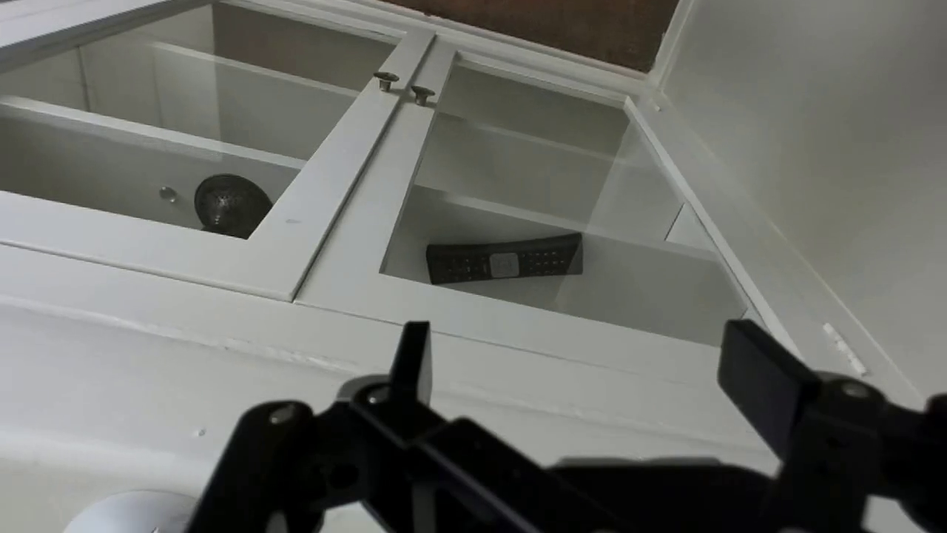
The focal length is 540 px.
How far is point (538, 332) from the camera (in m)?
0.363
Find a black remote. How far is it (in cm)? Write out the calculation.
Pixel: (541, 256)
Edges: (427, 265), (581, 253)
Size in pixels = √((581 - 427)² + (265 - 253)²) = 154 px
Physical size ≈ 16.2 cm
Depth = focal length × physical size / size in pixels = 540 × 16.2 / 154 = 56.8 cm
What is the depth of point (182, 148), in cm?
48.3
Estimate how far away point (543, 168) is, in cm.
74.5
